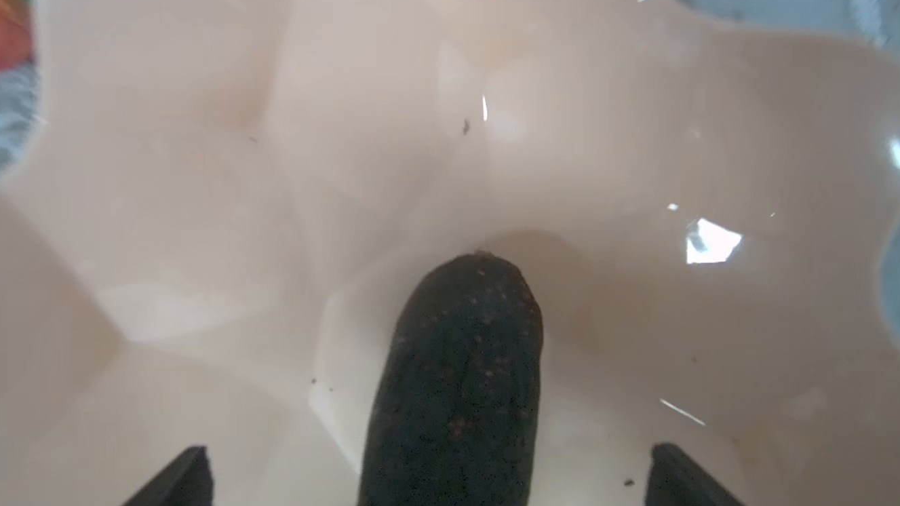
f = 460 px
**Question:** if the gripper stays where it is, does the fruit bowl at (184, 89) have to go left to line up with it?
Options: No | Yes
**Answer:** No

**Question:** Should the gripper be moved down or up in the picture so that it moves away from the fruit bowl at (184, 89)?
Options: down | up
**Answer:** down

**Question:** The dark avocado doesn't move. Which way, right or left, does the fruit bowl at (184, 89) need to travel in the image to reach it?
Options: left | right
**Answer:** right

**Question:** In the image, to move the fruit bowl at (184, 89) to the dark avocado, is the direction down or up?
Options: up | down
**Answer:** down

